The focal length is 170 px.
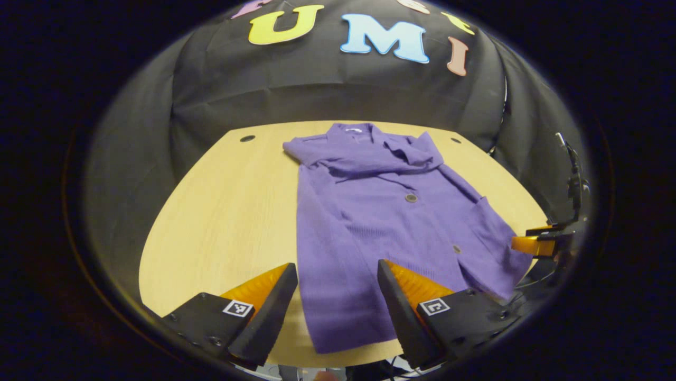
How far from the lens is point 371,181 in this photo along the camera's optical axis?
1.170ft

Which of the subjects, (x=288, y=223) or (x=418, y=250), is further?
(x=288, y=223)

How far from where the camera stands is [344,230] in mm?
241

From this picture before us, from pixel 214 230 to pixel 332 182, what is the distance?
0.866 ft

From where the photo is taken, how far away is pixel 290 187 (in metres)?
0.35

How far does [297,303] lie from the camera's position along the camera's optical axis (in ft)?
0.56

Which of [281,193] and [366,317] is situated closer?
[366,317]

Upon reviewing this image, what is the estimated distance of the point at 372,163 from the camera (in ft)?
1.17

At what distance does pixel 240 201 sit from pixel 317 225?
0.18 m

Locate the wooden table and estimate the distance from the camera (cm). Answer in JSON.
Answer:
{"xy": [232, 211], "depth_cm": 28.9}

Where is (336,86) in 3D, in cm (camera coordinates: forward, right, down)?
(58.1, -0.3, -51.5)

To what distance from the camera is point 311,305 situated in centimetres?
16.4

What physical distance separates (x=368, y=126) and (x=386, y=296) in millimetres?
637

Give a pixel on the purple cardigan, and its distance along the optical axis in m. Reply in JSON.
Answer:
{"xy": [380, 222], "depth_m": 0.265}

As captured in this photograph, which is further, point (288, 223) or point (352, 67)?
point (352, 67)

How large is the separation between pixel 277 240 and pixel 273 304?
0.593 ft

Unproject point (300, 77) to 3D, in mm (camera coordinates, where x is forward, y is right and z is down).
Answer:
(546, -159, -562)

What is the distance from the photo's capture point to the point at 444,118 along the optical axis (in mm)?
686

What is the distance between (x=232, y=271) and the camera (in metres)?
0.19
